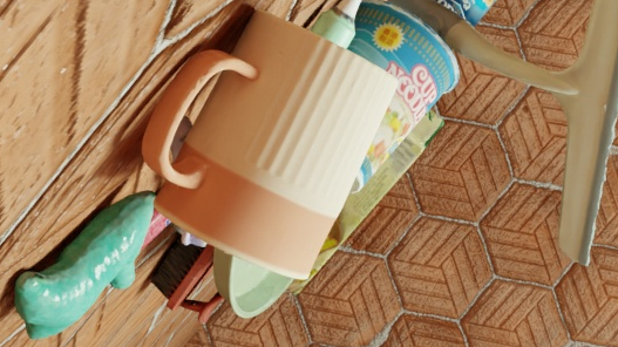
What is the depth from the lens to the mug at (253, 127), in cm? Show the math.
Edges: (309, 31), (204, 241)
Real size parallel to the image plane: about 11.1 cm
Size in pixels = sqrt((309 - 204)^2 + (241 - 31)^2) = 235 px
Focal length: about 1080 px
Distance from the camera = focal length * real size / size in pixels = 1080 * 11.1 / 235 = 51.0 cm
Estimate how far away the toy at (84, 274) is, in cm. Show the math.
Edges: (14, 307), (155, 196)
Real size parallel to the image plane: about 9.1 cm
Size in pixels = sqrt((155 - 14)^2 + (307 - 196)^2) = 179 px
Distance from the camera = focal length * real size / size in pixels = 1080 * 9.1 / 179 = 54.9 cm
